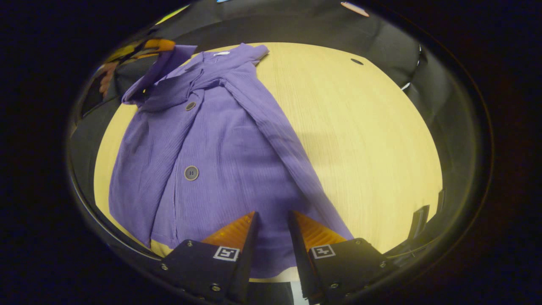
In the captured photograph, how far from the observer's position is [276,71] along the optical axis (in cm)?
25.2

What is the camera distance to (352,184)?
15.2 cm

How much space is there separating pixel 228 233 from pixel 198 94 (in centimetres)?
24.9

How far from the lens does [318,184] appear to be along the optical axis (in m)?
0.138

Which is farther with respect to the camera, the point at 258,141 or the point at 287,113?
the point at 287,113

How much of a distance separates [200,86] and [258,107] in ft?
0.478

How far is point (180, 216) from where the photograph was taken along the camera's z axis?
13.0cm

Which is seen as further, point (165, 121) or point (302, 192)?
point (165, 121)

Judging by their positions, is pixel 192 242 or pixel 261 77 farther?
pixel 261 77

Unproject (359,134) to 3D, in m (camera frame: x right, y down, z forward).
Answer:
(0.138, -0.039, 0.181)

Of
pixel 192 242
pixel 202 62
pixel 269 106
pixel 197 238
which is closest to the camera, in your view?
pixel 192 242

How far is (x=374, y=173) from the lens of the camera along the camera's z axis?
0.156 m

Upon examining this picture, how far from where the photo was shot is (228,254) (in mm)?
60

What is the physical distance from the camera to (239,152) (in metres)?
0.165

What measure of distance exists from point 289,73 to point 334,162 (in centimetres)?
23.6

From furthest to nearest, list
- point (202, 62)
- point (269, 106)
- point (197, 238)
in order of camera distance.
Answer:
point (202, 62) > point (269, 106) > point (197, 238)

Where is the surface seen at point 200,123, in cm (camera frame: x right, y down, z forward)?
(-11.0, -5.7, 18.3)

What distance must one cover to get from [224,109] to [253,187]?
142mm

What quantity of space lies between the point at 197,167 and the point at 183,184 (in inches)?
1.33

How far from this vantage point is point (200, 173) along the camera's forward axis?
15.5 centimetres

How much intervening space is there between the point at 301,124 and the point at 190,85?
23.3 cm

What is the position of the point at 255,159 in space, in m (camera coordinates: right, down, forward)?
(-0.020, 0.004, 0.162)

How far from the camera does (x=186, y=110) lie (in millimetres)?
188
